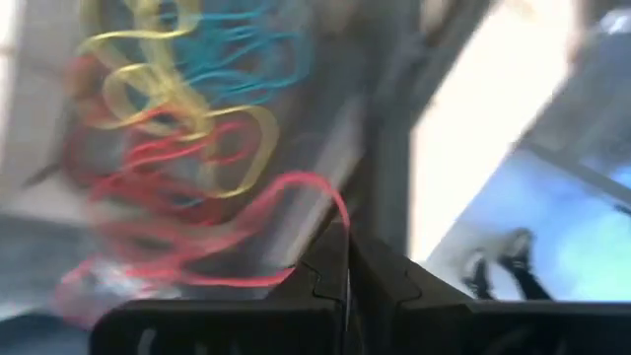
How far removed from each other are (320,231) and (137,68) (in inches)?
6.88

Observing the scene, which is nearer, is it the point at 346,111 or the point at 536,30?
the point at 346,111

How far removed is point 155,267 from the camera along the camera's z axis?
25.4 cm

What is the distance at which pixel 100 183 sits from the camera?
0.691 ft

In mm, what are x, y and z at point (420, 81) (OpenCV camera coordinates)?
(69, -66, 214)

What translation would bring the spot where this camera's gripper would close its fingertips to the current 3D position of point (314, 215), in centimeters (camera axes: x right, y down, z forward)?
(-1.3, 1.1, 15.1)

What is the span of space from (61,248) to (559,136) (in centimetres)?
187.2

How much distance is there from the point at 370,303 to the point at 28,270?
0.270 m

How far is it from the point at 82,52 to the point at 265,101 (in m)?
0.103

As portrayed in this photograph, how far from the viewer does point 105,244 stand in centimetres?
23.3

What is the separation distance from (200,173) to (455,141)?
212mm

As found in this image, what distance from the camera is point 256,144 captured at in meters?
0.224

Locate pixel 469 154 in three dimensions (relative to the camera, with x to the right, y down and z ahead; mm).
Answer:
(139, -23, 291)

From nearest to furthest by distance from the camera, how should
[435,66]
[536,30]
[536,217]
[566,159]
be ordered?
[435,66] → [536,30] → [566,159] → [536,217]

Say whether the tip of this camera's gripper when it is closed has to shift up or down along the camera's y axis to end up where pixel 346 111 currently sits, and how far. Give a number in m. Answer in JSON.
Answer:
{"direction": "up", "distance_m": 0.065}

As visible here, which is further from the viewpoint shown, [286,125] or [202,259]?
[202,259]

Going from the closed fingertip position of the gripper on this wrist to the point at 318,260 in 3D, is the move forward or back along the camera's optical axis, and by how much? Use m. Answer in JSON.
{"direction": "back", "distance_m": 0.034}

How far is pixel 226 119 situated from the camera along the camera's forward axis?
0.209 meters

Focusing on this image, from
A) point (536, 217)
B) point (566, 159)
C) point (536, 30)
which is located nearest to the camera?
point (536, 30)

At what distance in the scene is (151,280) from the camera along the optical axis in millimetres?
258

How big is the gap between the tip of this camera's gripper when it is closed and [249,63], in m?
0.134

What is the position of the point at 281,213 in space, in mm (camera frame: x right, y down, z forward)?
(-28, 27, 254)

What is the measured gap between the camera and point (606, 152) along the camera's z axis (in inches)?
64.42

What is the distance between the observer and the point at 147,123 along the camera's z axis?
0.199 m

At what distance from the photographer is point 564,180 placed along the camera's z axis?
1.671 meters

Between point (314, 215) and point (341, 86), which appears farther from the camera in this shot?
point (314, 215)

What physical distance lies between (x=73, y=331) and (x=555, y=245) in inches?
93.39
